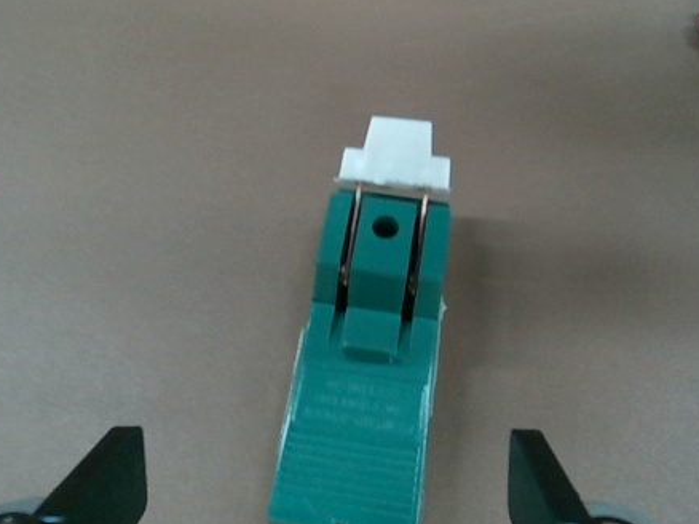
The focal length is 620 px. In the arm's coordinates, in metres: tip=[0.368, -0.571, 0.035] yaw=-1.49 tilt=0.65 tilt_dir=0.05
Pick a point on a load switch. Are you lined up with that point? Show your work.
Load switch: at (369, 382)
Spot straight below the gripper: (329, 475)
Offset right in the image ≈ 0.011 m
Offset up in the image ≈ 0.027 m
Image right, in the arm's axes = (cos(yaw), sin(yaw)) = (cos(-1.49), sin(-1.49)) = (0.081, -0.997)
Image up, in the arm's axes = (-sin(yaw), cos(yaw)) = (0.997, 0.081)
Move = offset right × image right + offset up × image up = 0.011 × (0.081, -0.997) + 0.027 × (0.997, 0.081) = (0.028, -0.009) m
New position = tip + move = (0.368, -0.571) + (0.028, -0.009) = (0.396, -0.580) m
Distance to move = √(0.028² + (-0.009)²) = 0.029 m
Lined up (within 0.02 m)? 0.029 ≥ 0.02, so no
